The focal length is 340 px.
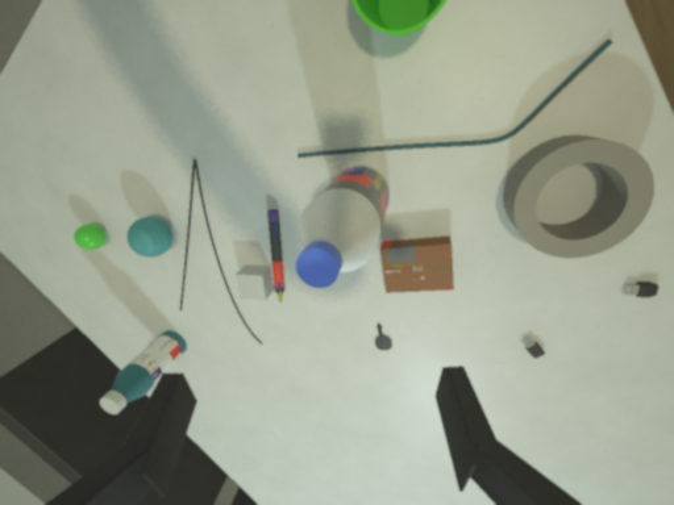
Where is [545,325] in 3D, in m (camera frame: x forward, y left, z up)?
(0.431, -0.266, -0.093)

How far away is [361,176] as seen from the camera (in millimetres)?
335

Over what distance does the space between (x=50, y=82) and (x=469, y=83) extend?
519mm

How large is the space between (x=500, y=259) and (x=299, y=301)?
0.276 m

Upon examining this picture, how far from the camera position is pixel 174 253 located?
1.672 feet

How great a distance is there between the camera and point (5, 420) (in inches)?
40.54

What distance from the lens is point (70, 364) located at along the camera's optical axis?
3.945 feet

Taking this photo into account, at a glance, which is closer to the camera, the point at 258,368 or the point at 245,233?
the point at 245,233

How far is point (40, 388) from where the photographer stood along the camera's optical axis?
3.625ft

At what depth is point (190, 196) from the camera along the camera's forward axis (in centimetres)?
46.1

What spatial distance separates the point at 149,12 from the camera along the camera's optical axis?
38.0 centimetres

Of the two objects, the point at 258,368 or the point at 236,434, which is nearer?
the point at 258,368

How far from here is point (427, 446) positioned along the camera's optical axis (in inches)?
22.07

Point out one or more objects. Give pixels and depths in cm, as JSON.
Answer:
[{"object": "key", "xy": [382, 339], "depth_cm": 48.9}, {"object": "marker", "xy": [277, 251], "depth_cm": 45.4}, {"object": "box", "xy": [417, 264], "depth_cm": 40.5}, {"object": "bottle", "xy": [342, 225], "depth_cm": 24.9}, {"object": "block", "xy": [254, 282], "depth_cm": 46.2}]

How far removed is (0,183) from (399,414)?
28.64 inches

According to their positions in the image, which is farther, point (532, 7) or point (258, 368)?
point (258, 368)

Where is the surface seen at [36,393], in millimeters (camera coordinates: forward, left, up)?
(1091, 972, -457)

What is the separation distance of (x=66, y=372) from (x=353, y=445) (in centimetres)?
114.1
